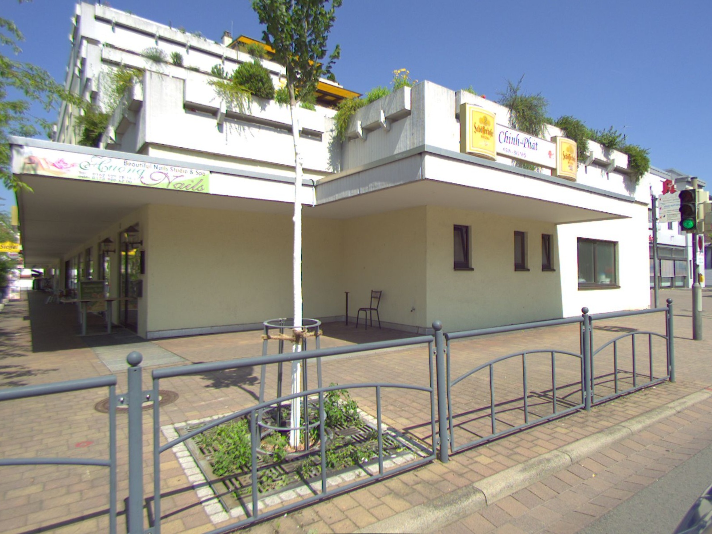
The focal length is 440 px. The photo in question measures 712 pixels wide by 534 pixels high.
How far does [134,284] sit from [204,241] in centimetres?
162

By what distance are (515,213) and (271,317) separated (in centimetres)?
642

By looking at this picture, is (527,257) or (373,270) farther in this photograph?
(527,257)

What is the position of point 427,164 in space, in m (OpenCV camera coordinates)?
(1.06, -1.44, 6.45)

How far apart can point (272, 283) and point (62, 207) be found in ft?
15.2

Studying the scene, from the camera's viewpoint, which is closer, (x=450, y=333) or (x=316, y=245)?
(x=450, y=333)

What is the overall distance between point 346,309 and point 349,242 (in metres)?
1.72

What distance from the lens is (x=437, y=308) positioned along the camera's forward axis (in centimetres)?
946

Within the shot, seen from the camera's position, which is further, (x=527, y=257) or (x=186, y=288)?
(x=527, y=257)

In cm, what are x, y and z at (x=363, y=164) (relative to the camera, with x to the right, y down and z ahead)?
(13, -171, 764)

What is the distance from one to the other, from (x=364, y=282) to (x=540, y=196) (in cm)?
469

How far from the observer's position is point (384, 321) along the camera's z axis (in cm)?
1046

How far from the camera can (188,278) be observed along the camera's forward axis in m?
9.52

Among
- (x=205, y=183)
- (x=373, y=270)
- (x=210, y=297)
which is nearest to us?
(x=205, y=183)

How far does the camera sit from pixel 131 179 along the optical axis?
276 inches

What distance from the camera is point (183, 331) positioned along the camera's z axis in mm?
9399

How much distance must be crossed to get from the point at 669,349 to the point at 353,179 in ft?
20.4

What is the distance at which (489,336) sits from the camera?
875 cm

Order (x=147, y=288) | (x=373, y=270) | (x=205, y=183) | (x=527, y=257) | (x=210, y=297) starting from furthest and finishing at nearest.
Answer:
(x=527, y=257) > (x=373, y=270) > (x=210, y=297) > (x=147, y=288) > (x=205, y=183)

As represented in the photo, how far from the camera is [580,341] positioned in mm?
8152

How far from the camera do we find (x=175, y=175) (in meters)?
7.38

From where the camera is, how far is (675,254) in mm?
35136

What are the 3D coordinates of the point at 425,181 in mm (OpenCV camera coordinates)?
(1125, -1328, 7111)
